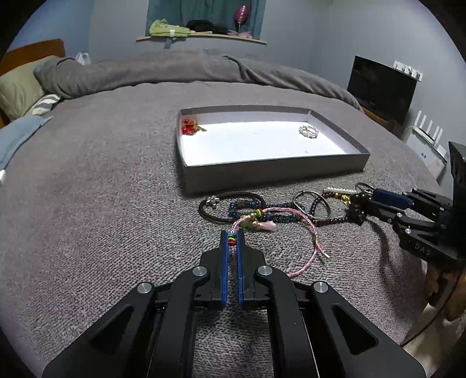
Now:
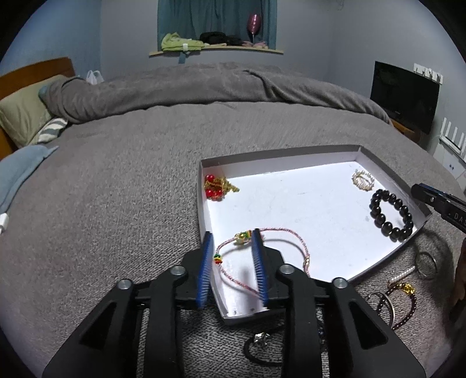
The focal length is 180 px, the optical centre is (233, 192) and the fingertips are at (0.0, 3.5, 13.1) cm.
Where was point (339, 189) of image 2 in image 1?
[286, 135]
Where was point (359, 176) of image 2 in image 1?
[306, 129]
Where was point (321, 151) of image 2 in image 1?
[276, 110]
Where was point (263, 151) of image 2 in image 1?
[230, 106]
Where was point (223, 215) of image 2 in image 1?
[195, 144]
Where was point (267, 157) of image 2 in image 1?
[232, 111]
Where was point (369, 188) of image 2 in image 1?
[313, 137]
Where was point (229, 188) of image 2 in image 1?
[199, 129]
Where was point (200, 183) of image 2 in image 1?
[179, 125]
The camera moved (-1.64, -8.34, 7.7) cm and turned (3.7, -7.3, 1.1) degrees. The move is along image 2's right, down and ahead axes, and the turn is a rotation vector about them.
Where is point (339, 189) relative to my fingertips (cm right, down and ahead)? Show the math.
Match in image 1: (286, 135)
Lens distortion: too large to triangulate
Depth by eye ≈ 22.4 cm
Right of the camera ≈ 15.1 cm
Down from the camera ≈ -0.4 cm
Offset = (right, down, depth) − fingertips = (15.1, -0.4, 22.4) − (0.0, 3.5, 13.1) = (15.1, -3.9, 9.3) cm
Would the fingertips close on that exact spot? no
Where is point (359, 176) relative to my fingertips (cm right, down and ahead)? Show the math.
Match in image 1: (306, 129)
Lens distortion: too large to triangulate
Depth by eye ≈ 24.1 cm
Right of the camera ≈ 20.7 cm
Down from the camera ≈ -2.5 cm
Offset = (right, down, depth) − fingertips = (20.7, -2.5, 24.1) − (0.0, 3.5, 13.1) = (20.7, -6.0, 11.0) cm
Would the fingertips close on that exact spot? no
